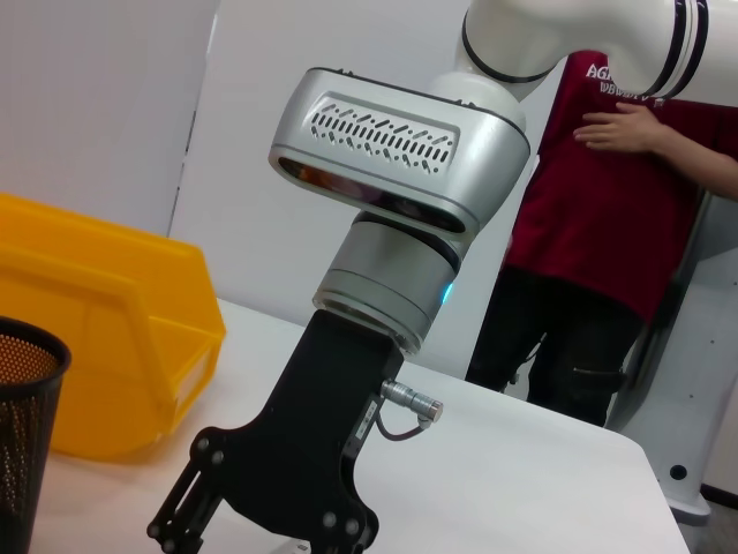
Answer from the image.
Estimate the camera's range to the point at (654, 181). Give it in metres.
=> 1.29
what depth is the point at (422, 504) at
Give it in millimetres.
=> 494
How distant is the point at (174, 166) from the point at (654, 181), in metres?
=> 0.87
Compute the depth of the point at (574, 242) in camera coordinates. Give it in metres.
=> 1.34
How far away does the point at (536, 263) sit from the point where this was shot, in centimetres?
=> 138
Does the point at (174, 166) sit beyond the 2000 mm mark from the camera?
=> no
